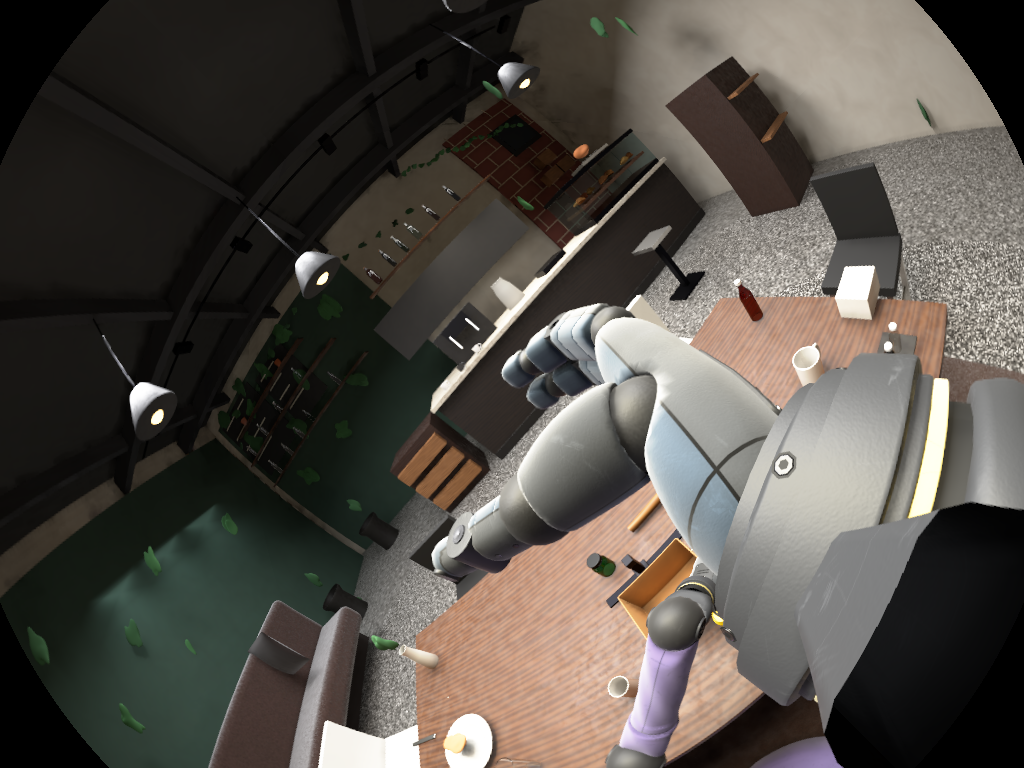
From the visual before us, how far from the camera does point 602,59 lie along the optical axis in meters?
3.12

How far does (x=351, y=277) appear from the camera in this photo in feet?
16.50

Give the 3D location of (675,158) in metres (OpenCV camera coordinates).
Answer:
(2.608, -3.597, 4.063)

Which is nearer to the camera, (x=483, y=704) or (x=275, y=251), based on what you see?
(x=483, y=704)

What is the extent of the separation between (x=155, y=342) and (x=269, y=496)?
12.711 ft

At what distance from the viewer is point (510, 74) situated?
2129 mm

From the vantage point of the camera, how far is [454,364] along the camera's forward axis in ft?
18.55

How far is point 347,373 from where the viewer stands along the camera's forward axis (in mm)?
5296

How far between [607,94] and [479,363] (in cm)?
471.5

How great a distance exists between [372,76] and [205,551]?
620.1 centimetres

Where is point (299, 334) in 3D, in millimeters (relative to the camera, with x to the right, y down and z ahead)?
(-3697, -861, 4992)

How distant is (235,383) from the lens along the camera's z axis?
4.78 meters

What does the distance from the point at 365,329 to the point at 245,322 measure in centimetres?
205.0

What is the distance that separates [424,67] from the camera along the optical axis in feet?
8.13

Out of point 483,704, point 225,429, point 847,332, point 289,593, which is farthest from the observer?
point 225,429

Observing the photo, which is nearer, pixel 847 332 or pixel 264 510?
pixel 847 332

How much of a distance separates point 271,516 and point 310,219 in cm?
497.1

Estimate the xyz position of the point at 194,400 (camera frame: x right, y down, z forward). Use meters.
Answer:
(-5.172, 0.269, 3.724)

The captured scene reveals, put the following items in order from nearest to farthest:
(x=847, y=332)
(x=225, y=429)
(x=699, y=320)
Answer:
(x=847, y=332) → (x=699, y=320) → (x=225, y=429)

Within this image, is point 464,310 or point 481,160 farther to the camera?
point 481,160

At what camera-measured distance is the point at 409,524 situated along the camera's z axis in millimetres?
4965

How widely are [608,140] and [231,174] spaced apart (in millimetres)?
5730

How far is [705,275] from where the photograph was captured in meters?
3.00
